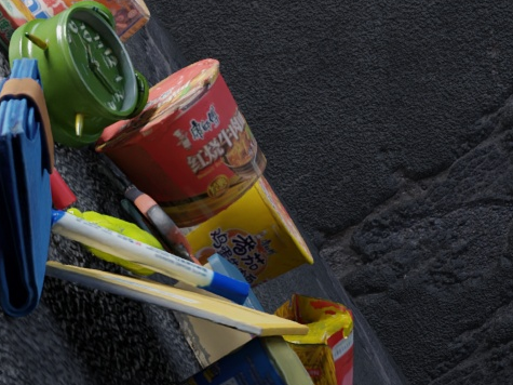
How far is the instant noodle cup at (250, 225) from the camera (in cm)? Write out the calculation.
Edge pixels: (196, 258), (281, 202)
True size across the view: about 11.0 cm
Size in the image = sqrt((281 - 196)^2 + (258 - 202)^2) = 102 px
Focal length: about 990 px
Depth = focal length * true size / size in the image = 990 * 11.0 / 102 = 106.8 cm
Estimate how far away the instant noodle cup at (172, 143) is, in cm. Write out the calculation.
Edge pixels: (109, 160), (218, 61)
True size across the view: about 13.6 cm
Size in the image = sqrt((218 - 109)^2 + (160 - 61)^2) = 147 px
Depth = focal length * true size / size in the image = 990 * 13.6 / 147 = 91.6 cm
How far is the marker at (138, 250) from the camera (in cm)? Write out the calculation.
Edge pixels: (54, 217), (245, 299)
True size across the view: about 14.1 cm
Size in the image = sqrt((245 - 54)^2 + (299 - 217)^2) = 208 px
Depth = focal length * true size / size in the image = 990 * 14.1 / 208 = 67.1 cm
